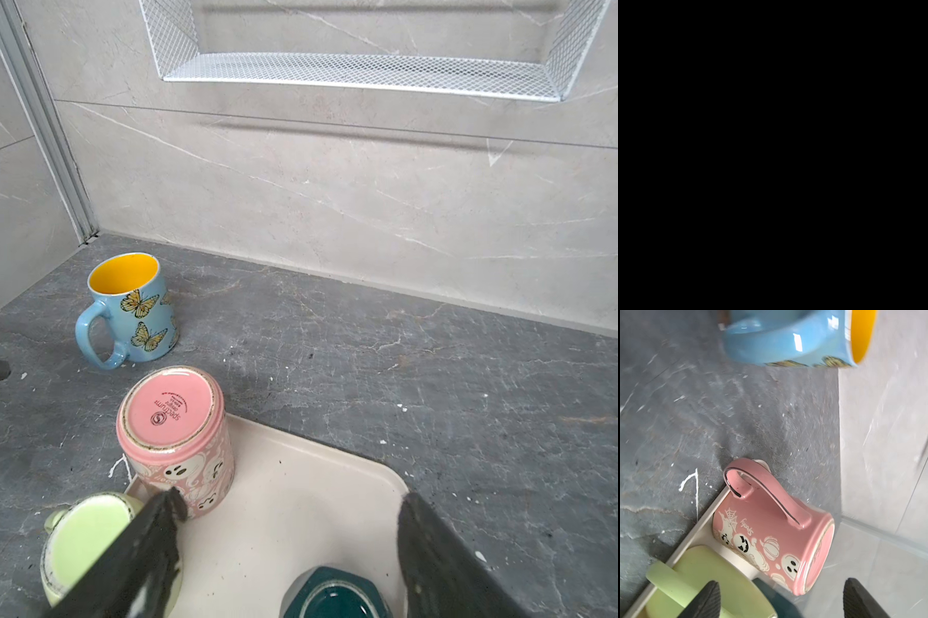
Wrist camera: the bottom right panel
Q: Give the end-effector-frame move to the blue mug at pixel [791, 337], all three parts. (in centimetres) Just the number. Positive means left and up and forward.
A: (-0.7, 10.6, 8.8)
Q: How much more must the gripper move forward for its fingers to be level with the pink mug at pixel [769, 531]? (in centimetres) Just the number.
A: 8.9
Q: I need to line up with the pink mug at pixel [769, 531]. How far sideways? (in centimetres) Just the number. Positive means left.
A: 1.2
